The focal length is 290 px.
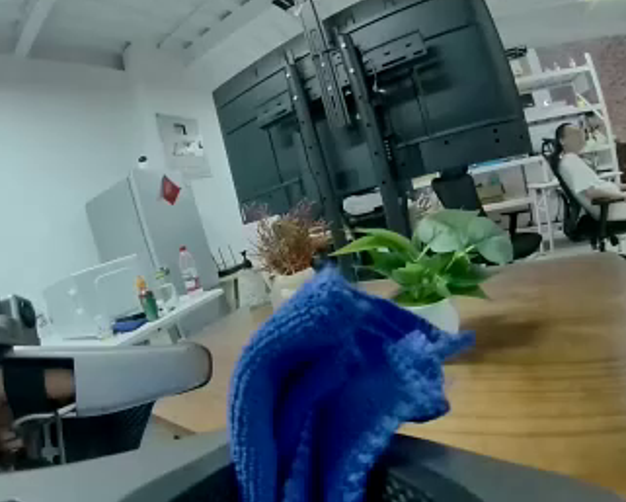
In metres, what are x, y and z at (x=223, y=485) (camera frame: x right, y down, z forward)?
(-0.025, 0.065, 0.065)

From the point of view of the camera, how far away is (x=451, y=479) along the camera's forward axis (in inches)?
2.31

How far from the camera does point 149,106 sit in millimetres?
2289

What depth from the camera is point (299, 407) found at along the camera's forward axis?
7.8cm

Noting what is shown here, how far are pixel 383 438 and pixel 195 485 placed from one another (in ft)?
0.167

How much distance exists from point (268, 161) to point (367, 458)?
1.272 m

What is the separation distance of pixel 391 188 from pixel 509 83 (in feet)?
1.659

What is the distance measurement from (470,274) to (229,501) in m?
0.344

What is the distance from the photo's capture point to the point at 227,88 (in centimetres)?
130.8

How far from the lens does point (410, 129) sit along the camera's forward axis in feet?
2.993

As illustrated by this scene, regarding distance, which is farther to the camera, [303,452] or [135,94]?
[135,94]

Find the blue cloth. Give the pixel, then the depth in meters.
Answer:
(316, 391), 0.078 meters

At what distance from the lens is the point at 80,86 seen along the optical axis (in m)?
1.843

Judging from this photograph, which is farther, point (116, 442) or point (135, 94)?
point (135, 94)

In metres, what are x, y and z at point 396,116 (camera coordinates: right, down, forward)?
(0.275, -0.451, 0.925)

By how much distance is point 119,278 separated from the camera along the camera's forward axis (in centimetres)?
101.0

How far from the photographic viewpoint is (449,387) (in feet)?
0.923

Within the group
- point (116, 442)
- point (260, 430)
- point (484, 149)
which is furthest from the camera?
point (484, 149)
